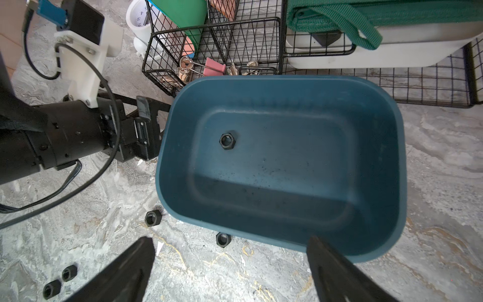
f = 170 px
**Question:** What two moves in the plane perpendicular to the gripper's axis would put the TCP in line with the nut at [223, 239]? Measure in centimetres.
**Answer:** 1.4cm left, then 11.9cm down.

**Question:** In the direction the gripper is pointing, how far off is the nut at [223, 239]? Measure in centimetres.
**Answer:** 9.3cm.

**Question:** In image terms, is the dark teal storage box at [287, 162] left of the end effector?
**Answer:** No.

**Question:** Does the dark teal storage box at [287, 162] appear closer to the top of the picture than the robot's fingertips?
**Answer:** Yes.

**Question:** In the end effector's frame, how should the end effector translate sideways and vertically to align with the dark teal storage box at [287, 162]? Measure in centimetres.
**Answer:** 7.5cm right, then 3.2cm down.

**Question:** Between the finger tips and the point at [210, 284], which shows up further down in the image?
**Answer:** The point at [210, 284].

